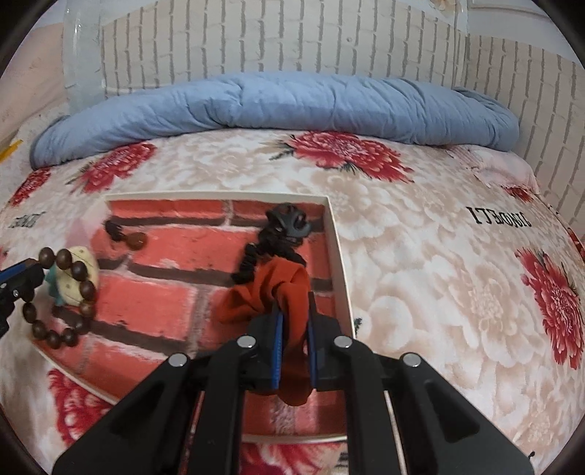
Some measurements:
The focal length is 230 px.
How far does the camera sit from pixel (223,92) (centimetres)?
48 centimetres
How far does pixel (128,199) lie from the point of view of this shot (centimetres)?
25 centimetres
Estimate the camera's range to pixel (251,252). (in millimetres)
210 millimetres
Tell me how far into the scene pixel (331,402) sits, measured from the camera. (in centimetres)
13 centimetres
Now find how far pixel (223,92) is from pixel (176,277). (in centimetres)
51 centimetres
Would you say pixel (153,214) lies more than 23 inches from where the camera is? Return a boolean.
false
